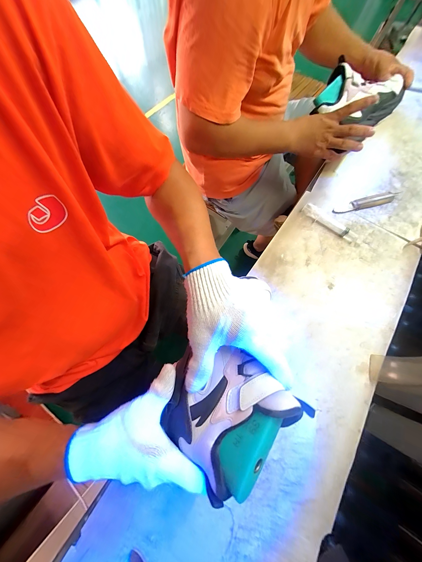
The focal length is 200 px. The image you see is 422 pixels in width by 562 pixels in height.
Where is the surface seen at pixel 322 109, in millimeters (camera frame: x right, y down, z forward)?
(260, -399, 456)

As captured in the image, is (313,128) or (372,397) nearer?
(372,397)

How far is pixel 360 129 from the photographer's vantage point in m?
0.43

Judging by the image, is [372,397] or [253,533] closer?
[253,533]

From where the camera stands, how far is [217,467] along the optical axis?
0.21 m

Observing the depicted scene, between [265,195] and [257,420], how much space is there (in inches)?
27.13

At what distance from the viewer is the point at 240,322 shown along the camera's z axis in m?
0.23

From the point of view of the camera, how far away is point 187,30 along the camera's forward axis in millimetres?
313

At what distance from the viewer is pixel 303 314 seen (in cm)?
38.8

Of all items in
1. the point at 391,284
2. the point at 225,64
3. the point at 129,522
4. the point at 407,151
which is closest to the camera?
the point at 129,522

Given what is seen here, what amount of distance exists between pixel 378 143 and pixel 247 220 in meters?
0.44

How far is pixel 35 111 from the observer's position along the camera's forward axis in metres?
0.17

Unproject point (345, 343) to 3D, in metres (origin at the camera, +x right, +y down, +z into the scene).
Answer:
(0.256, 0.120, 0.373)

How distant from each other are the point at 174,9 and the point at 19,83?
13.61 inches

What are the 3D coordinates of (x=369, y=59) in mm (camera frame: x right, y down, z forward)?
(405, -566, 500)

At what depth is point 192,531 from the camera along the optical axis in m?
0.28

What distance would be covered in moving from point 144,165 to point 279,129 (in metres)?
0.35

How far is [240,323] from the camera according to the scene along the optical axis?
8.89 inches

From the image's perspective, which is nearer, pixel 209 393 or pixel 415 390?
pixel 209 393

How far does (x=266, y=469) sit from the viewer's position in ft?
0.99

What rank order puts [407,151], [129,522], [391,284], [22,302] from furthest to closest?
[407,151]
[391,284]
[129,522]
[22,302]

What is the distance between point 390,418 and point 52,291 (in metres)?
0.59

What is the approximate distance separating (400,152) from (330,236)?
43.5cm
